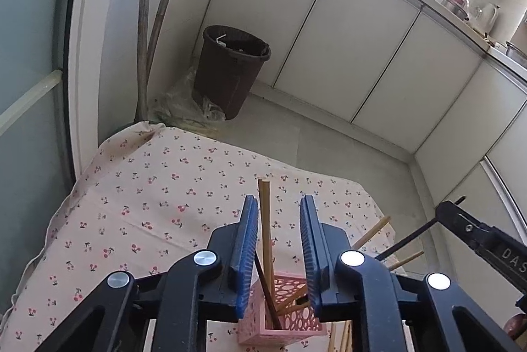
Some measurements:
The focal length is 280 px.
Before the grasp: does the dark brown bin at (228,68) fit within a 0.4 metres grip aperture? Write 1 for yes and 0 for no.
1
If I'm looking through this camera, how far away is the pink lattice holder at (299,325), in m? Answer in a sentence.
Relative to the camera, the pink lattice holder at (299,325) sits at a depth of 0.288 metres.
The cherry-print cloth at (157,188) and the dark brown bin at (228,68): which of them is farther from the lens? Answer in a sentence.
Given the cherry-print cloth at (157,188) and the dark brown bin at (228,68), the farther one from the lens is the dark brown bin.
